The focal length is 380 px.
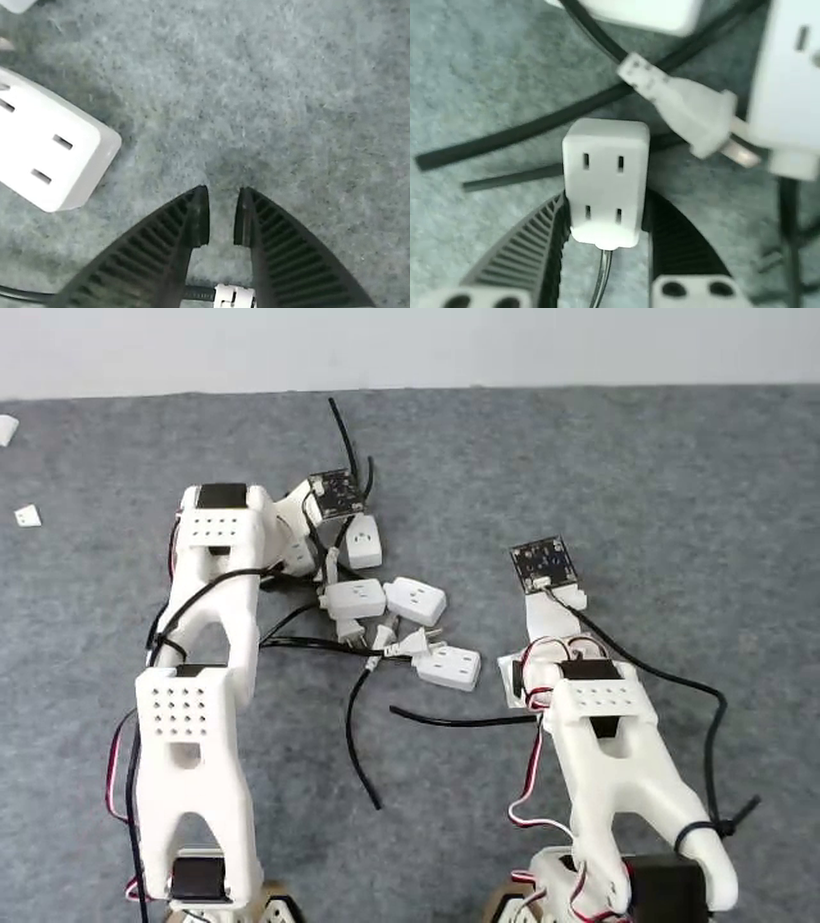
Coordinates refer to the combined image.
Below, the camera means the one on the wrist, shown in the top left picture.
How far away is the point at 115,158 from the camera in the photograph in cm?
14.3

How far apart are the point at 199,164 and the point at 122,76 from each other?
0.043 meters

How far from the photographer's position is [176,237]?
0.102 m

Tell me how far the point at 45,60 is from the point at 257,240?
3.89 inches

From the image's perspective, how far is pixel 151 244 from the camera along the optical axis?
100 mm

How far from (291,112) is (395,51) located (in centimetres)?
4.7

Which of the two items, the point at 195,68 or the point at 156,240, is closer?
the point at 156,240

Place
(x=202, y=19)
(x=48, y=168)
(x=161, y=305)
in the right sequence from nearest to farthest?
1. (x=161, y=305)
2. (x=48, y=168)
3. (x=202, y=19)

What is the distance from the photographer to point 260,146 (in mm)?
143

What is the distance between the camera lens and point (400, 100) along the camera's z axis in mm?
141

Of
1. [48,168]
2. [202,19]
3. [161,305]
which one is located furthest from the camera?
[202,19]

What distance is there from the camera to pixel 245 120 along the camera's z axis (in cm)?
14.2

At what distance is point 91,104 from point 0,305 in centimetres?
8.0

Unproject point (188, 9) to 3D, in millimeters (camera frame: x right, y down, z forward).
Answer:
(-6, -54, 140)

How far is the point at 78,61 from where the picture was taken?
0.141m

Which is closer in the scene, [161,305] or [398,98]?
[161,305]

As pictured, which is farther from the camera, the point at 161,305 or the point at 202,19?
the point at 202,19

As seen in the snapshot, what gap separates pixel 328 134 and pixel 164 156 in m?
0.063

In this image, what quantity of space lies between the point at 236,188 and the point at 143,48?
6.2cm

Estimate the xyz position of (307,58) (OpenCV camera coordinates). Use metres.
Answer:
(0.039, -0.036, 0.141)

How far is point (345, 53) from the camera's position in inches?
5.52

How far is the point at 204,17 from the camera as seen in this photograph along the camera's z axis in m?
0.140

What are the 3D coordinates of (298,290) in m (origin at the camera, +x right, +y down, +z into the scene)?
(0.021, 0.031, 0.085)
